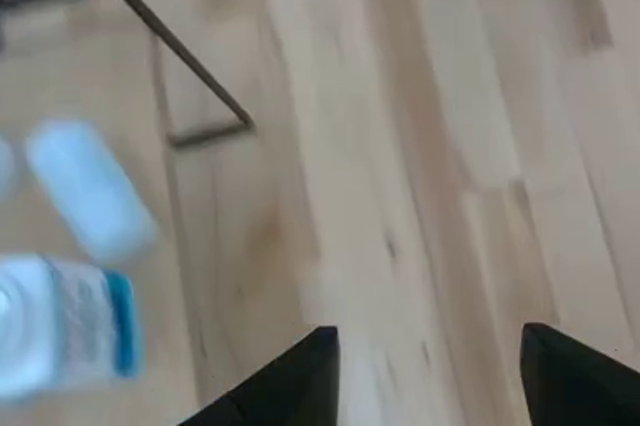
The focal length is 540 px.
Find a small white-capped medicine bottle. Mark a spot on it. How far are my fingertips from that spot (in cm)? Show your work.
Where the fingertips would meet: pixel (429, 351), depth: about 11.0 cm
Small white-capped medicine bottle: pixel (15, 326), depth: about 18.5 cm
Forward = object depth - fingertip depth = 18.5 - 11.0 = 7.5 cm
Right of the fingertips: about -13.5 cm
Down from the fingertips: about 0.5 cm
Total distance = sqrt(forward^2 + right^2 + down^2) = sqrt(7.5^2 + (-13.5)^2 + 0.5^2) = 15.5 cm
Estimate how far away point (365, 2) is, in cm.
42.5
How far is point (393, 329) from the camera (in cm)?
38.1
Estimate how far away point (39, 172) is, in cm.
26.6
